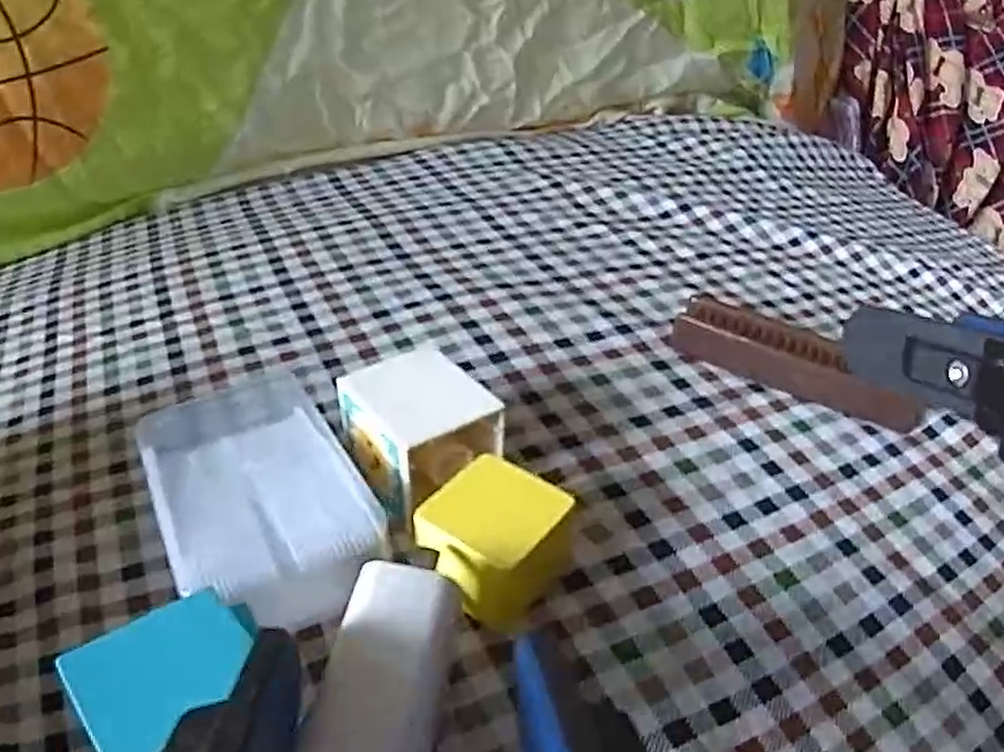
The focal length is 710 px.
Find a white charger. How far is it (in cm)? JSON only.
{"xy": [369, 732], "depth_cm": 11.3}
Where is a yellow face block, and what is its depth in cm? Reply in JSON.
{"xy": [497, 524], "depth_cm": 16.1}
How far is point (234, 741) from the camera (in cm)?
8.5
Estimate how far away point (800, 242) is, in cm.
32.4
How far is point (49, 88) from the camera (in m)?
0.292
